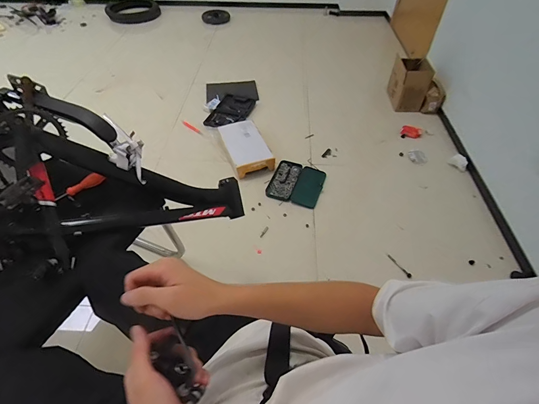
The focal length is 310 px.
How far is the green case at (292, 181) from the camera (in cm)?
150.5
